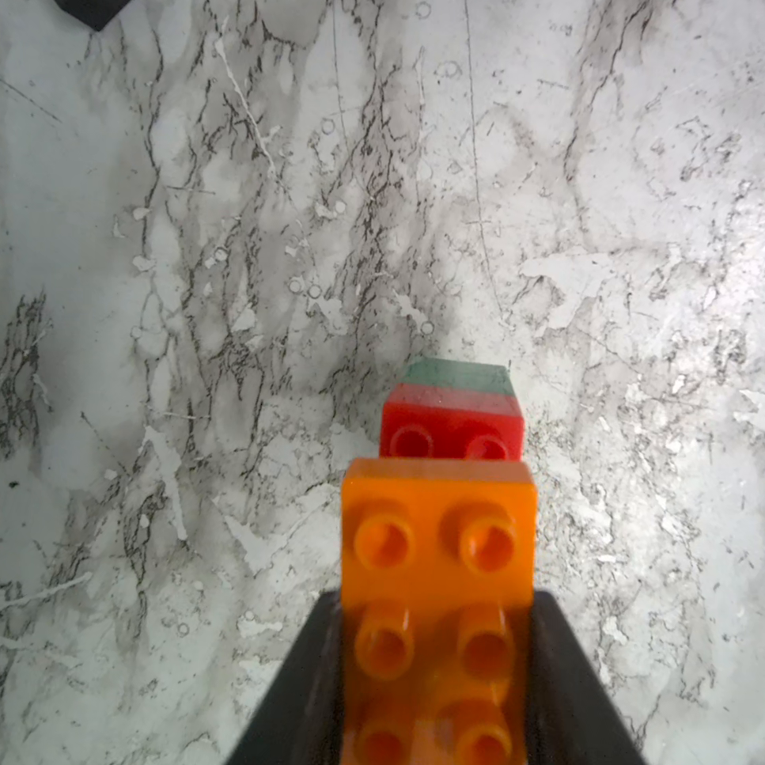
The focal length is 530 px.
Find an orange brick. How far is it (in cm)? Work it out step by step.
Pixel: (437, 519)
Opposite edges: (345, 619), (527, 621)
Apparent size = √((527 - 345)² + (621 - 619)²) = 182 px
True size ≈ 2.8 cm
Distance from the camera = focal length · true size / apparent size = 530 · 2.8 / 182 = 8.2 cm
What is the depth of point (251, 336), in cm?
19.7
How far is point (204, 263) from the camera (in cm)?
19.4
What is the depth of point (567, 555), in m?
0.205
